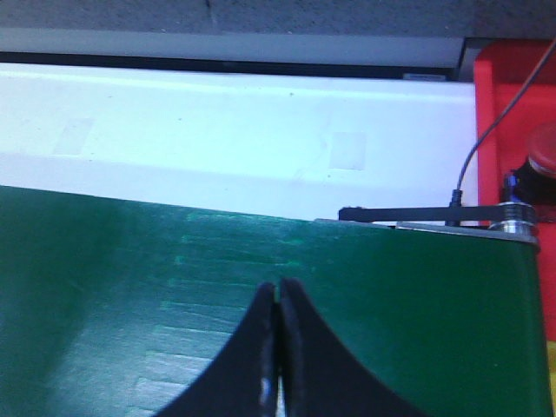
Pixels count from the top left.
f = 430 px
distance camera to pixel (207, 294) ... 25.7 cm
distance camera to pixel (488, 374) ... 21.5 cm
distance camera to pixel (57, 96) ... 47.6 cm
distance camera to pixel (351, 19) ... 36.1 cm
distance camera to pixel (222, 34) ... 40.7 cm
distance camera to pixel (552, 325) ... 26.3 cm
